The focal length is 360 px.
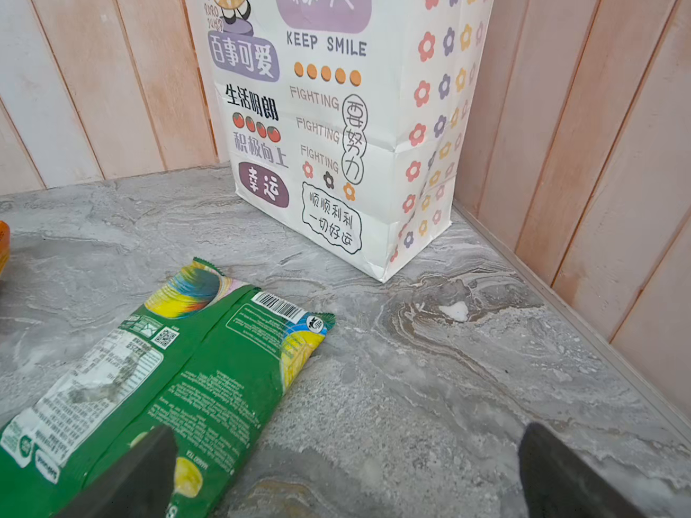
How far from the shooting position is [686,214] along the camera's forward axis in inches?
8.91

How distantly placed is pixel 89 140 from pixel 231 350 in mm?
357

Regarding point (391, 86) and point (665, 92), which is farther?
point (665, 92)

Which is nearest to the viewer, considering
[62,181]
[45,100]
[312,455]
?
[312,455]

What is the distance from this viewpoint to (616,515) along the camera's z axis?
0.066m

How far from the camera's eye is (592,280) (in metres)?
0.301

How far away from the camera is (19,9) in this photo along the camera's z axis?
1.129 ft

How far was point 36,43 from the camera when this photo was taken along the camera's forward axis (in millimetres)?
361

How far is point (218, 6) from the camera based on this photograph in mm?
264

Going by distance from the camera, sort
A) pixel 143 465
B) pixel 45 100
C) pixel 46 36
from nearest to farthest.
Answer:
pixel 143 465
pixel 46 36
pixel 45 100

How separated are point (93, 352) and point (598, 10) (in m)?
0.408

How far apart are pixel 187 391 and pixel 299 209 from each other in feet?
0.569

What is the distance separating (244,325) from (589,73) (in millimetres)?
310

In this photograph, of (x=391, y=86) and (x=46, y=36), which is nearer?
(x=391, y=86)

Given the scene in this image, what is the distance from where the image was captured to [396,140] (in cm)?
21.9

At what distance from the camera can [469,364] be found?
239 mm

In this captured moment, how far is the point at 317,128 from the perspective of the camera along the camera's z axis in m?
0.259

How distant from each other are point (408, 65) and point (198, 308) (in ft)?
0.632

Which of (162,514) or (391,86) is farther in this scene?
(391,86)

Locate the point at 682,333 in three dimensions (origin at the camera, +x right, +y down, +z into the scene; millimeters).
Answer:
(231, 47, 242)

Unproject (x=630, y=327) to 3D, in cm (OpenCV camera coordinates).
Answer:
(22.2, 4.9, 27.6)

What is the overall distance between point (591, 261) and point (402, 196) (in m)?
0.181

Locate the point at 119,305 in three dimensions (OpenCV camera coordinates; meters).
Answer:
(-0.178, 0.033, 0.285)
